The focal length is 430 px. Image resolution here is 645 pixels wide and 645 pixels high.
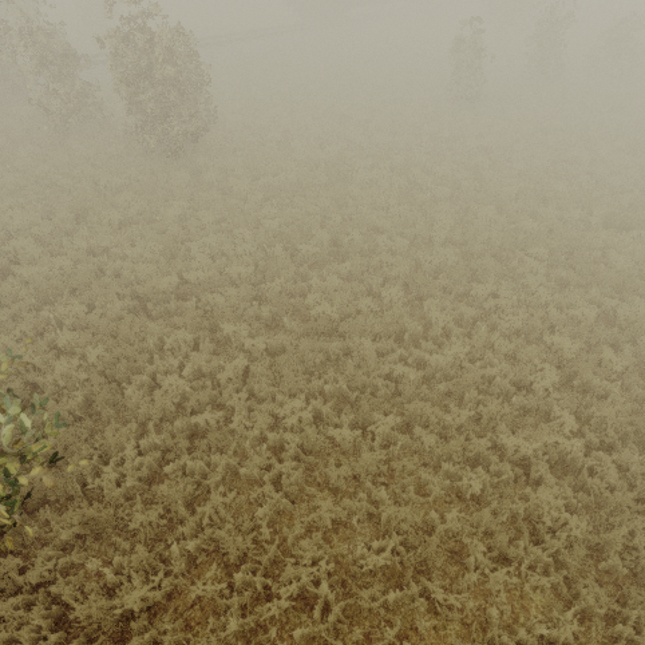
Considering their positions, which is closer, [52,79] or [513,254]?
[513,254]

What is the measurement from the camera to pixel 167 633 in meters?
5.14

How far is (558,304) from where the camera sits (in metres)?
9.58

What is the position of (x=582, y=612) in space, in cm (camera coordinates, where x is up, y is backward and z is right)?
(-385, -520, 346)

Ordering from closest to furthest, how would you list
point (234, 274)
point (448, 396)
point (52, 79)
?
point (448, 396), point (234, 274), point (52, 79)

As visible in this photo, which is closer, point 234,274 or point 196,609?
point 196,609

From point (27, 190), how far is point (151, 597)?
1322 centimetres

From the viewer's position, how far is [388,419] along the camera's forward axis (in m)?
6.92

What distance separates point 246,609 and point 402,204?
1057 cm

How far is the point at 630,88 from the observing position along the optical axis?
23.4 m

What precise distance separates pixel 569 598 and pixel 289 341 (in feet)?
19.7

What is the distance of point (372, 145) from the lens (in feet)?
53.9

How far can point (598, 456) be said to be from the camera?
21.9 feet

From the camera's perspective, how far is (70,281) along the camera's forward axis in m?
10.2

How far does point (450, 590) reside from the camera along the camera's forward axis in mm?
5497

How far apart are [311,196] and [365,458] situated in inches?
357

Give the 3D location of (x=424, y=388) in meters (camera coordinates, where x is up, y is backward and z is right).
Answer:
(-1.23, -7.64, 1.90)

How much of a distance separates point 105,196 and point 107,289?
5998 millimetres

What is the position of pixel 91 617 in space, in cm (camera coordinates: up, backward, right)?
(-365, -537, -281)

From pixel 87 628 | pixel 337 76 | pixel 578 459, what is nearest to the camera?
pixel 87 628

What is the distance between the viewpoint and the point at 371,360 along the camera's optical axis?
8098 mm

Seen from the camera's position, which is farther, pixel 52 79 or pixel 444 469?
pixel 52 79
